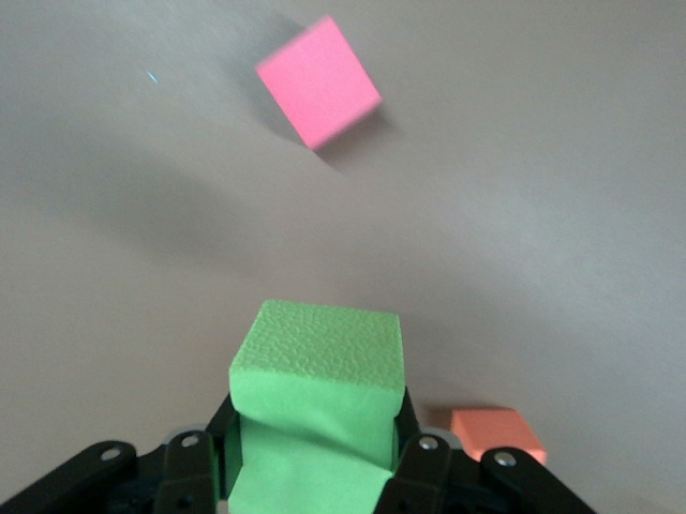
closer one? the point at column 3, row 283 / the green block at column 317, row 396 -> green block at column 317, row 396
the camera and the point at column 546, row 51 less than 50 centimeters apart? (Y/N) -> Y
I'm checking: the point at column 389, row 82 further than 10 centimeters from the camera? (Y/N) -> Y
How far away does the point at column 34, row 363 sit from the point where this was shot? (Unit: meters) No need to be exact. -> 0.38
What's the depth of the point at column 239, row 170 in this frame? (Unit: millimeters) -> 339
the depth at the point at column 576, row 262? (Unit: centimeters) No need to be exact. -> 37
